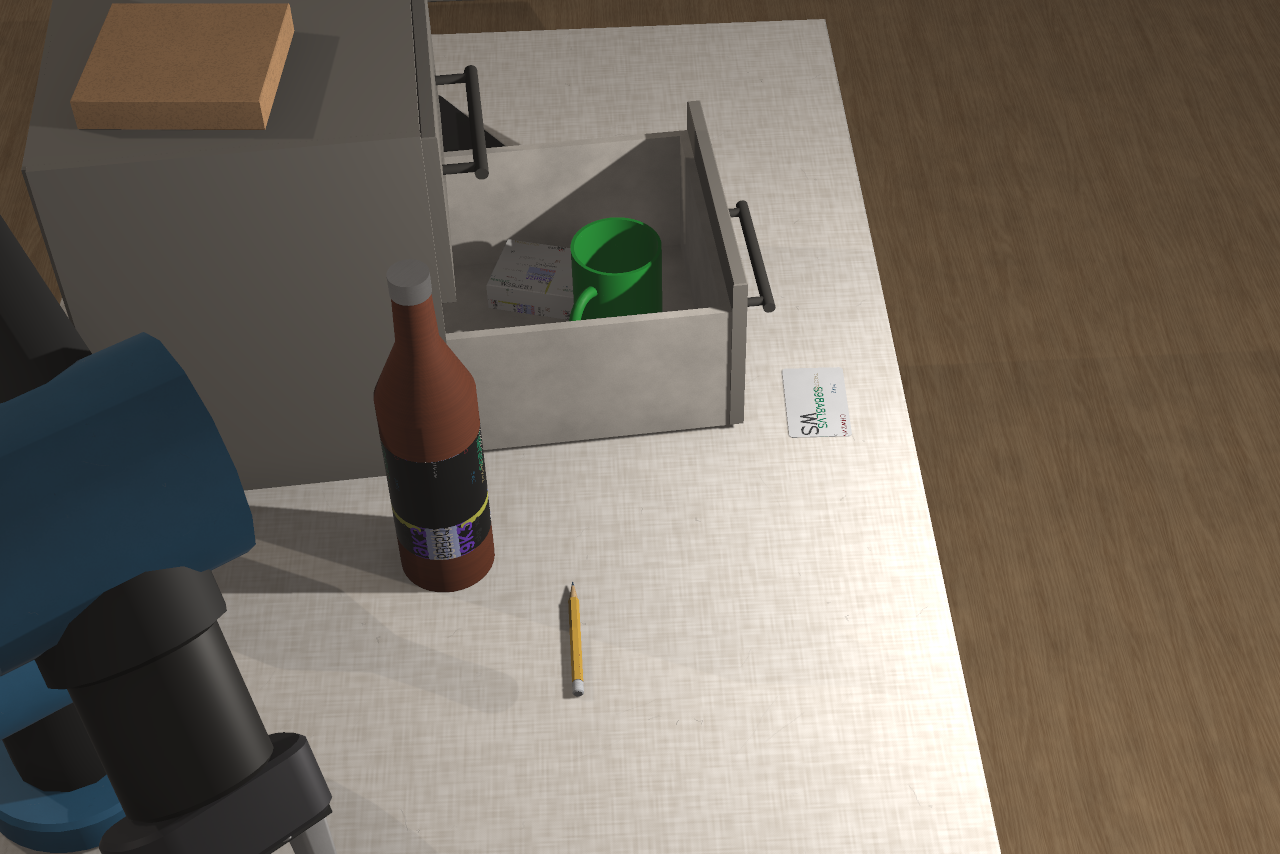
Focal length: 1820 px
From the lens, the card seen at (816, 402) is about 5.2 feet away.
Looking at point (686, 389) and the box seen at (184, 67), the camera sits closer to the box seen at (184, 67).
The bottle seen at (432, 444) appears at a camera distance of 4.4 feet.
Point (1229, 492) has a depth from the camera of 7.7 feet.
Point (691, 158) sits 5.3 feet from the camera.
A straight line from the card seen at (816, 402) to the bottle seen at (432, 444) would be 1.3 feet long.
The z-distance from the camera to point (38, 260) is 8.9 feet.
